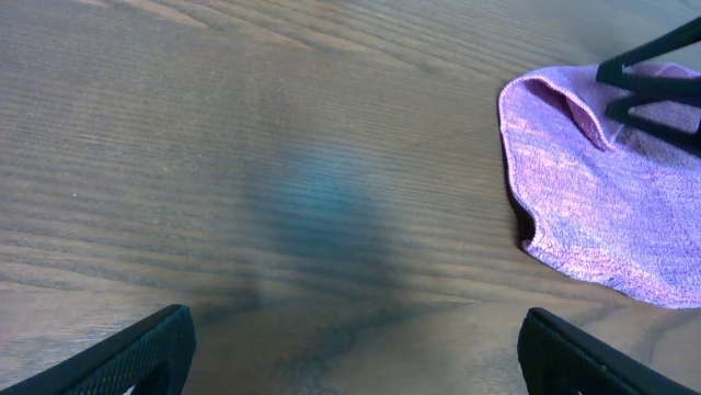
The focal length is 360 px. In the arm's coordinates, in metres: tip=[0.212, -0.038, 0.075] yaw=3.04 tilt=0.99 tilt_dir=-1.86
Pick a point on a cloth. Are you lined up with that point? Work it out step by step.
Cloth: at (605, 182)
Where the gripper would land if lowered vertically: (299, 353)
Error right in the image ≈ 0.229 m
Error up in the image ≈ 0.130 m
Image right, in the arm's axes = (cos(yaw), sin(yaw)) = (cos(3.04), sin(3.04)) = (-0.995, 0.101)
Image up, in the arm's axes = (-sin(yaw), cos(yaw)) = (-0.101, -0.995)
Move = error right * image right + error up * image up = 0.229 * (-0.995, 0.101) + 0.130 * (-0.101, -0.995) = (-0.241, -0.106) m
New position = tip + move = (0.212, -0.038) + (-0.241, -0.106) = (-0.029, -0.144) m
Distance to move = sqrt((-0.241)^2 + (-0.106)^2) = 0.263 m
Lined up (within 0.02 m)? 0.263 >= 0.02, so no
